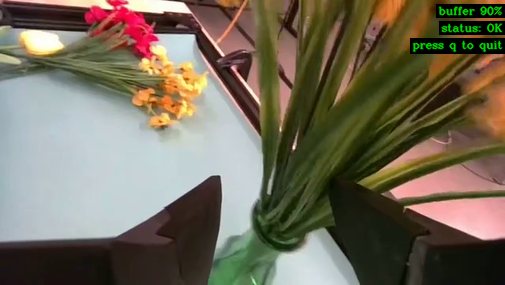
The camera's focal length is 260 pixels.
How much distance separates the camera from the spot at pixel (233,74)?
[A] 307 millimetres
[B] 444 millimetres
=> [B] 444 millimetres
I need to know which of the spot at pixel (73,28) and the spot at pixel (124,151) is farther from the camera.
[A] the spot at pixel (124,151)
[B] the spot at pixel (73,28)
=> [B] the spot at pixel (73,28)
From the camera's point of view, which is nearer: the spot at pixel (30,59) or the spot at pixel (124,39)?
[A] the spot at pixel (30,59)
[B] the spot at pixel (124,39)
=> [A] the spot at pixel (30,59)
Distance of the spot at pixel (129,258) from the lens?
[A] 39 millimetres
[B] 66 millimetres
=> [A] 39 millimetres
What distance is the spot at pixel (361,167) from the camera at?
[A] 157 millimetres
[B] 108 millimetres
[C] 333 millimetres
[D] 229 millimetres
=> [B] 108 millimetres
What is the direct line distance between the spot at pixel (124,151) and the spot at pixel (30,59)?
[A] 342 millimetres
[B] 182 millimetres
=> [B] 182 millimetres
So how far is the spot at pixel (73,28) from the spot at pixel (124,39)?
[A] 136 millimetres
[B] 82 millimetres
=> [B] 82 millimetres
